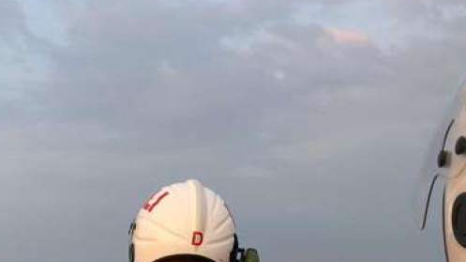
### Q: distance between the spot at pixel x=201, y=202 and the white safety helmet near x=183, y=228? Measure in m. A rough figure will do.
I get 0.1m.

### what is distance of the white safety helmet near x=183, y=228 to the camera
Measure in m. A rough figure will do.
Estimated at 2.8m.

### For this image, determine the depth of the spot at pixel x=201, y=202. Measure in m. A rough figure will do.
It's 2.8m away.

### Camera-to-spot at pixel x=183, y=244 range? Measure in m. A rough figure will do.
2.8m, roughly.

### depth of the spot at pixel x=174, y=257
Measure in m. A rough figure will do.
2.8m from the camera.

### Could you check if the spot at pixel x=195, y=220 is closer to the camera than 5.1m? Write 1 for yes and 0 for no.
1

